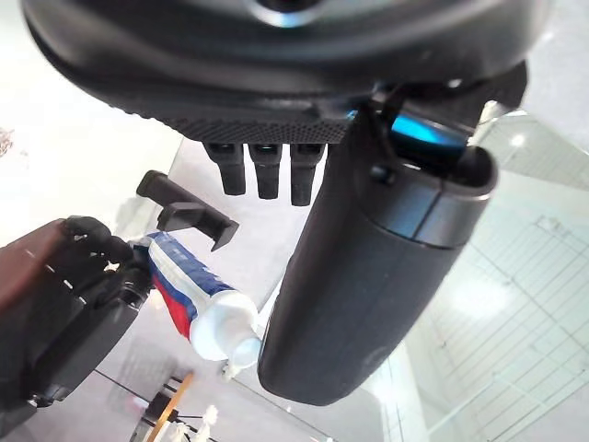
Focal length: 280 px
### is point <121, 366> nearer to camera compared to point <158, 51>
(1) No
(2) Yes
1

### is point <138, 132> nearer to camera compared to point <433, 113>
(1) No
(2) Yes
1

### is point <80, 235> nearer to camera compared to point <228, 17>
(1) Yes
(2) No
2

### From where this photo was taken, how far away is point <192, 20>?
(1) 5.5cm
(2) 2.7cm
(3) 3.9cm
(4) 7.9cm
3

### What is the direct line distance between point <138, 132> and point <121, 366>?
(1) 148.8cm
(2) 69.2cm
2

